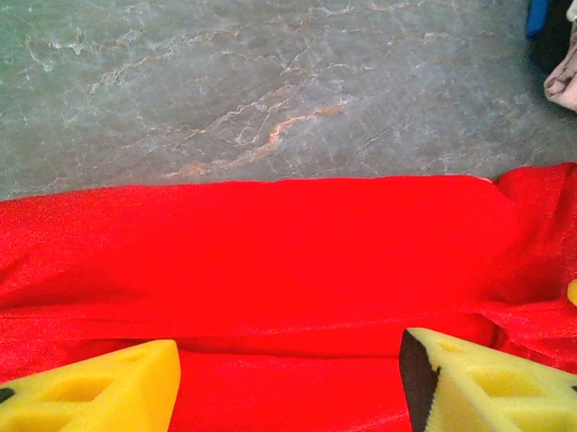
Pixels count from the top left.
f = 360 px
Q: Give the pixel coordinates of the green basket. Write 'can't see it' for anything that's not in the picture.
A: can't see it
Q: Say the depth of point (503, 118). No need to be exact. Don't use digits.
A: sixteen inches
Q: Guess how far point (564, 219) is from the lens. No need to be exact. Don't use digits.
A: thirteen inches
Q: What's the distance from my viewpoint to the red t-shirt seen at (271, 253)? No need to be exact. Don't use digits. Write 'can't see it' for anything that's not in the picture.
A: eleven inches
